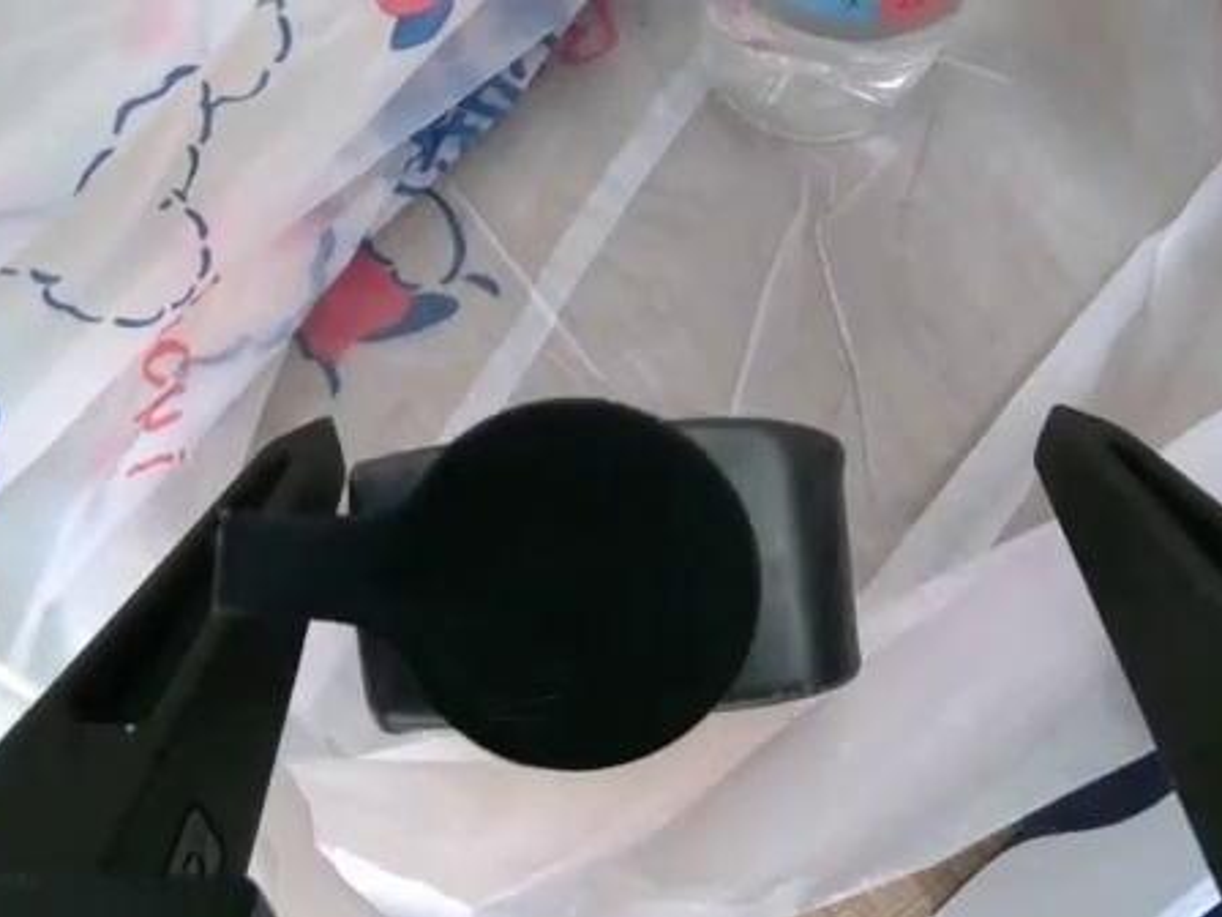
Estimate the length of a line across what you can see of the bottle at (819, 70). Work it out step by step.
Actual size: about 4.8 cm
Edge pixels: (710, 70), (926, 70)
Apparent size = 926 - 710 = 216 px
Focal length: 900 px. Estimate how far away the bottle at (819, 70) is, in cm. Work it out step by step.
Depth = focal length * actual size / apparent size = 900 * 4.8 / 216 = 20.0 cm
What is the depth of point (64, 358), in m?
0.175
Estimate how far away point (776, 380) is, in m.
0.209
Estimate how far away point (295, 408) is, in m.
0.216
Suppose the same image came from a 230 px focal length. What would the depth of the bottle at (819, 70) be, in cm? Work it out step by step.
Depth = focal length * actual size / apparent size = 230 * 4.8 / 216 = 5.1 cm
